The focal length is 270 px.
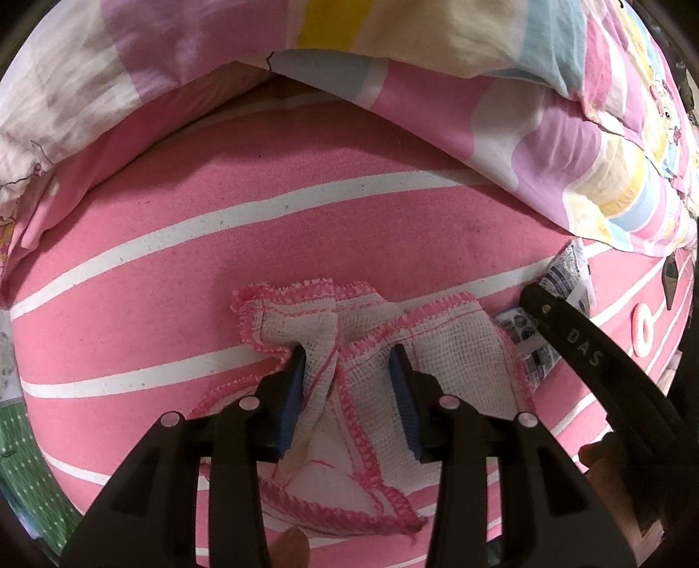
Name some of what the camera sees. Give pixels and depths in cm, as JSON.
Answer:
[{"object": "wrapper", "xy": [564, 284], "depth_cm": 14.2}, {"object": "pink striped bed sheet", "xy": [175, 280], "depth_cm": 12.3}]

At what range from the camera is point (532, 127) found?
10.0 cm

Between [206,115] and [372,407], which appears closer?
[372,407]

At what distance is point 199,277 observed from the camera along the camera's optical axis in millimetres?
124

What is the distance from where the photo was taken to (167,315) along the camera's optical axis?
12.1 centimetres

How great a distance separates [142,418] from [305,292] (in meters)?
0.134

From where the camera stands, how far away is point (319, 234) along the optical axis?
12.7cm

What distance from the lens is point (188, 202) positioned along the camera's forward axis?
5.02 inches

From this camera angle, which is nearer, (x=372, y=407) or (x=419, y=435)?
(x=419, y=435)

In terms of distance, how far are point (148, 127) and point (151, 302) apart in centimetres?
10.5

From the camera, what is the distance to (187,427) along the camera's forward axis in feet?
0.221

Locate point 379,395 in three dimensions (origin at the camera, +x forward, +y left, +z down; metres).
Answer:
(0.113, -0.014, 0.051)

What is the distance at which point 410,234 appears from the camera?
0.128 metres

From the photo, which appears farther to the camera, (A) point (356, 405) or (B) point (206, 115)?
(B) point (206, 115)

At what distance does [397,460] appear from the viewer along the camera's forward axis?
0.108m

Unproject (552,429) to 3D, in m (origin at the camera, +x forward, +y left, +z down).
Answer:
(0.131, -0.150, 0.107)

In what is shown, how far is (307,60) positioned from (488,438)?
144mm

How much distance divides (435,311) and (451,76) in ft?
0.357
